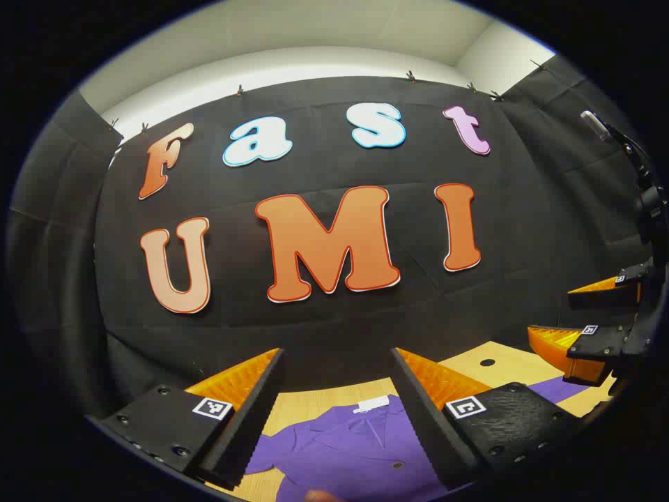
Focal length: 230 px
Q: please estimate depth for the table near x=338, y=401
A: 22.4 inches
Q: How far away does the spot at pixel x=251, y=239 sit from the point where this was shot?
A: 25.1 inches
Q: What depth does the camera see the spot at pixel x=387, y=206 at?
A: 25.9 inches
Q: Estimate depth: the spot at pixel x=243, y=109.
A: 27.1 inches
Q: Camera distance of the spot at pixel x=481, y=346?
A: 26.7 inches
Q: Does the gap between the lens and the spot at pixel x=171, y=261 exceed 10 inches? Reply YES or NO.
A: YES
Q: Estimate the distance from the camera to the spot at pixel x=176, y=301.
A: 24.4 inches
